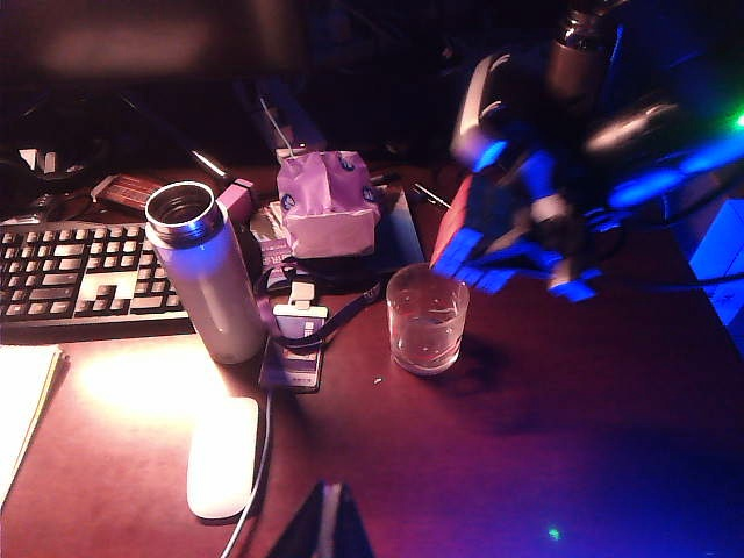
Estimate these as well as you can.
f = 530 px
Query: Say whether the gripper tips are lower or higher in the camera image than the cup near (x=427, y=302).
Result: Lower
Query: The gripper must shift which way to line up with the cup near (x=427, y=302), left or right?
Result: Right
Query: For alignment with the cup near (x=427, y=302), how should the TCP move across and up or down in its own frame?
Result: 0.051 m right, 0.197 m down
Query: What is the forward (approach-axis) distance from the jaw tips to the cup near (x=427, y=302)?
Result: 0.388 m
